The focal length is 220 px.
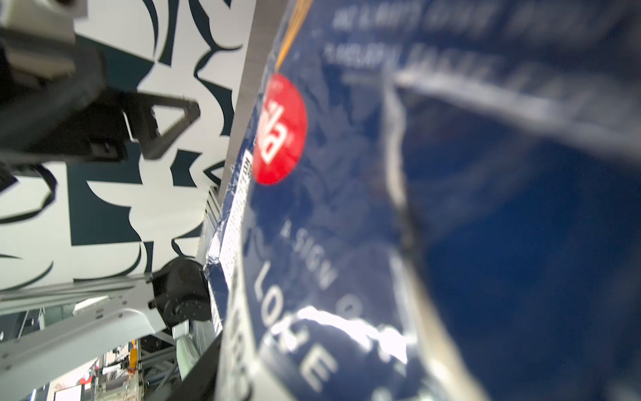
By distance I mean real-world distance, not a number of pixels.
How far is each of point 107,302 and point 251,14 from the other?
0.586m

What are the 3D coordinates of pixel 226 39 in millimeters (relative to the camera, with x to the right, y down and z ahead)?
(-185, -337, 500)

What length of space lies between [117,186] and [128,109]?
1.286 ft

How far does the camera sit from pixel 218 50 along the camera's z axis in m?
0.501

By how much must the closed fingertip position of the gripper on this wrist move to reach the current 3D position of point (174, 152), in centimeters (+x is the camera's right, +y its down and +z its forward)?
(-33.2, -16.3, 45.4)

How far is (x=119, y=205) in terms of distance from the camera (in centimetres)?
53.7

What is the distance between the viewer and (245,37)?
517 mm

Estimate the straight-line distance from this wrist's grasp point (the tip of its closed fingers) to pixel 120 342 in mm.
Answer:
395

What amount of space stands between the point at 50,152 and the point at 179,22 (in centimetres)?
41.8

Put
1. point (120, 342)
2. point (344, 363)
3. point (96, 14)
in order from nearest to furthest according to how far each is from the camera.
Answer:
point (344, 363) < point (120, 342) < point (96, 14)

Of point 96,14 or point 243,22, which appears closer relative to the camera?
point 96,14

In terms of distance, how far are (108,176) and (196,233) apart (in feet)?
0.845

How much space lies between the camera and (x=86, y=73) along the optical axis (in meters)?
0.126

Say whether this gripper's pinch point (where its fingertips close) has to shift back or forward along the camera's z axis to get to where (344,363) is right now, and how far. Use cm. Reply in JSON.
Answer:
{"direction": "back", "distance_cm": 4.3}

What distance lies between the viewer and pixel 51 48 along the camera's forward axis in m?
0.122

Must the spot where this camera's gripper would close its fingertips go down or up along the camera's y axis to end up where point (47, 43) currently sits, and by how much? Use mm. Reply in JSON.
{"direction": "up", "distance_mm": 131}

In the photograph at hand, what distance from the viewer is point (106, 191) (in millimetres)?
509

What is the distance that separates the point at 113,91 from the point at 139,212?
44.9 cm

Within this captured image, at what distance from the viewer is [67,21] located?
0.180 metres

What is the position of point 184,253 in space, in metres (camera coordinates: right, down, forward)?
(-0.389, 0.150, 0.699)

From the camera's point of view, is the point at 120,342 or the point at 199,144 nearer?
the point at 120,342

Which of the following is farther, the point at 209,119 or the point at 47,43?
the point at 209,119

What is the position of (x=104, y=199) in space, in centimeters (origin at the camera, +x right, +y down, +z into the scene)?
(-47.1, -0.5, 51.4)

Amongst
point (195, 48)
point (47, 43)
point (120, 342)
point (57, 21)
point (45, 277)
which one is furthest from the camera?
point (45, 277)

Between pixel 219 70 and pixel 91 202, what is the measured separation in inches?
15.70

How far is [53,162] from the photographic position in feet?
0.543

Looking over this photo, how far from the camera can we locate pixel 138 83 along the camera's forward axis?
1.486 feet
